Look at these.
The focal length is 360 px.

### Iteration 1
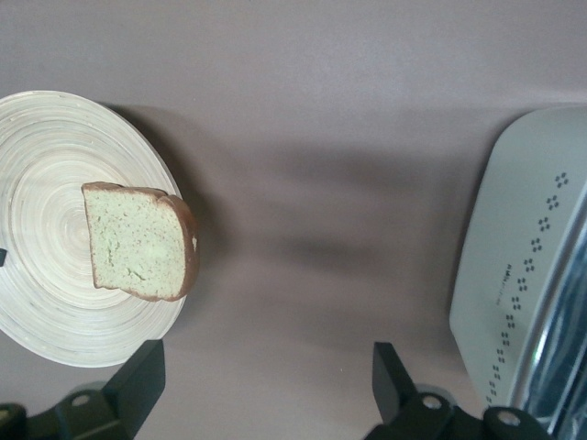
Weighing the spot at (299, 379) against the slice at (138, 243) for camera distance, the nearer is the slice at (138, 243).
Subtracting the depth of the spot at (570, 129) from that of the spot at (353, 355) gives 21.1 centimetres.
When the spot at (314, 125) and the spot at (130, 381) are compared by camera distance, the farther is the spot at (314, 125).

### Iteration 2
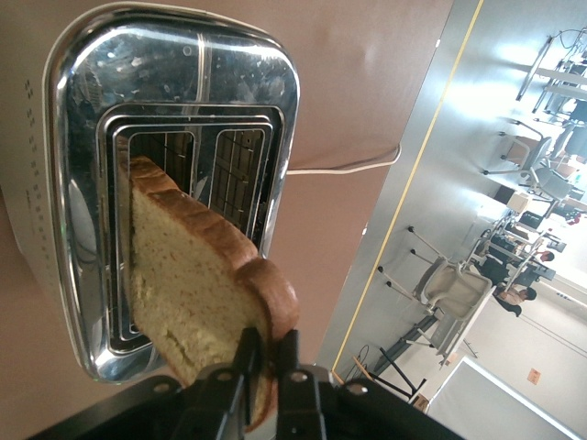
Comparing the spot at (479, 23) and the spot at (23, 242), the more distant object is the spot at (479, 23).
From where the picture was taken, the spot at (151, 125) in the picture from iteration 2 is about 17.9 centimetres away.
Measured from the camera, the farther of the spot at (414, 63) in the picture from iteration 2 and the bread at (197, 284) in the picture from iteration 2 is the spot at (414, 63) in the picture from iteration 2.
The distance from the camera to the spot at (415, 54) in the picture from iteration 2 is 65.1 centimetres.
